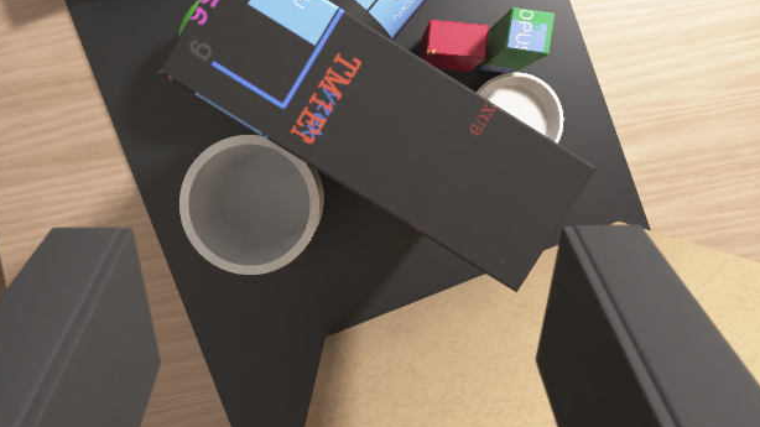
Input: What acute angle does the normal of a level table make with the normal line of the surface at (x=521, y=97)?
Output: 0°
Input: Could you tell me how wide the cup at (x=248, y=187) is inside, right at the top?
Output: 2.4 inches
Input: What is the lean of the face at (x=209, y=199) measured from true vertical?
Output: 3°
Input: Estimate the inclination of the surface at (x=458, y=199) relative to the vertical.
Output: 90°
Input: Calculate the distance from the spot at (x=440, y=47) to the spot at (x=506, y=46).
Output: 1.5 inches
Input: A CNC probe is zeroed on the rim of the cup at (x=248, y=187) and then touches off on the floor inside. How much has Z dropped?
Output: 2.5 inches
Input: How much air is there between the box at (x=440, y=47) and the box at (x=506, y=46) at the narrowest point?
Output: 0.2 inches
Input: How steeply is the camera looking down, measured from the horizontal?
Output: 84°
